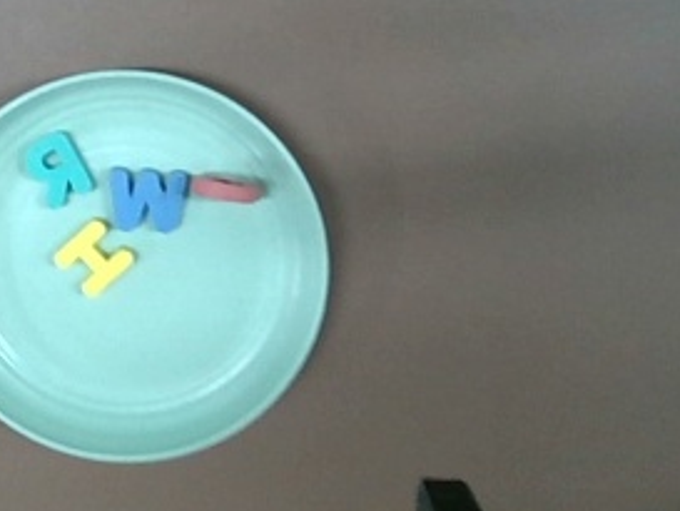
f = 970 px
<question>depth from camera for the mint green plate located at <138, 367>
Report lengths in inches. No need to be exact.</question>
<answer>~20 inches</answer>
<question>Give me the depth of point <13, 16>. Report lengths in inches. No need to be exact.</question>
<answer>~18 inches</answer>
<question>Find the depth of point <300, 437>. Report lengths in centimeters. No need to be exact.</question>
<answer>~53 centimeters</answer>
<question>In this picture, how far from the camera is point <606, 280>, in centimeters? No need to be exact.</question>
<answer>~53 centimeters</answer>
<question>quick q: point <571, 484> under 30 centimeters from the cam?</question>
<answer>Nope</answer>
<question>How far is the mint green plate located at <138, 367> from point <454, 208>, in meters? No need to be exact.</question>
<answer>~0.18 meters</answer>
